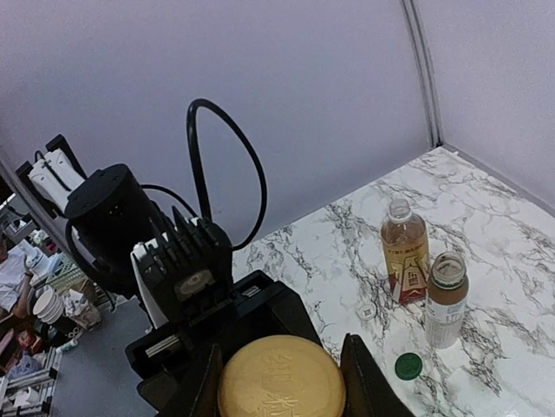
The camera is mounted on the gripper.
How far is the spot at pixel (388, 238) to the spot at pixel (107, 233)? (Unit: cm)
32.8 centimetres
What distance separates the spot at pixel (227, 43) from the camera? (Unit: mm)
540 millimetres
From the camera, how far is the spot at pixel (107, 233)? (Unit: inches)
6.8 inches
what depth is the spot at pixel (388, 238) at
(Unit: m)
0.372 metres
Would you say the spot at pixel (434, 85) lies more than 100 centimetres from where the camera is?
No
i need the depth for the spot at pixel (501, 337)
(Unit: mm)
311 millimetres
